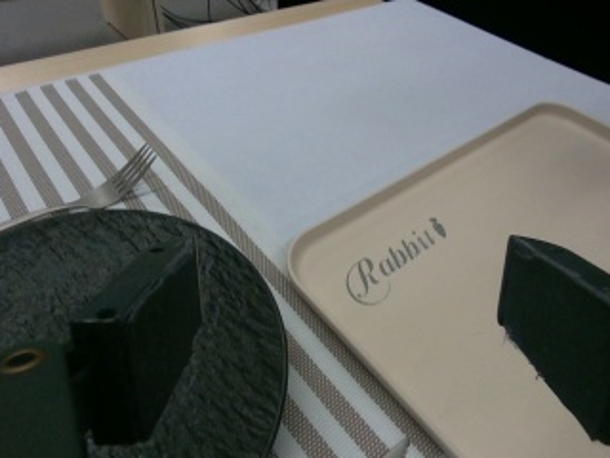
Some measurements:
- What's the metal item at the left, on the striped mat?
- A fork
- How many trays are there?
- There is one tray.
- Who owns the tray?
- Can't tell from the photo
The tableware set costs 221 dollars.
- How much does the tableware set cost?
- The tableware set costs 221 dollars.
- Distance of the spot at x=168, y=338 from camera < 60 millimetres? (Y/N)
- N.
